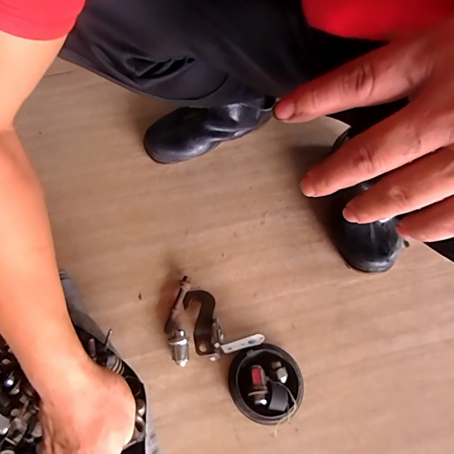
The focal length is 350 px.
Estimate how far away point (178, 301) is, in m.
0.495
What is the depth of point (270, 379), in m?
0.437
